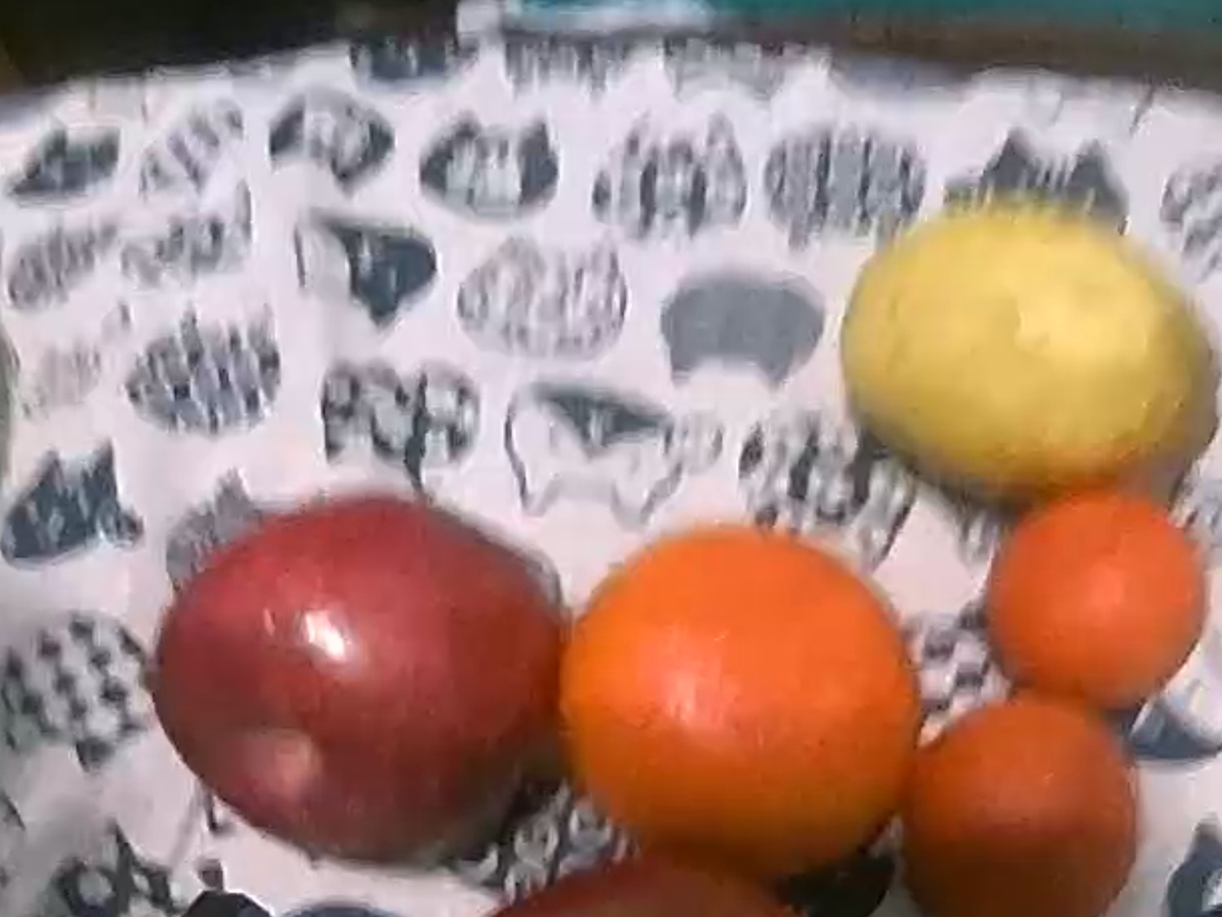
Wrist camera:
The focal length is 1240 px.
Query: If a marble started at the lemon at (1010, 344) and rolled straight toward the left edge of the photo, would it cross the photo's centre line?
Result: yes
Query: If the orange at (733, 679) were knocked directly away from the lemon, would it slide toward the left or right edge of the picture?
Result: left
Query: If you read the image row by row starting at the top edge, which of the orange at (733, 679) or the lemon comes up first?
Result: the lemon
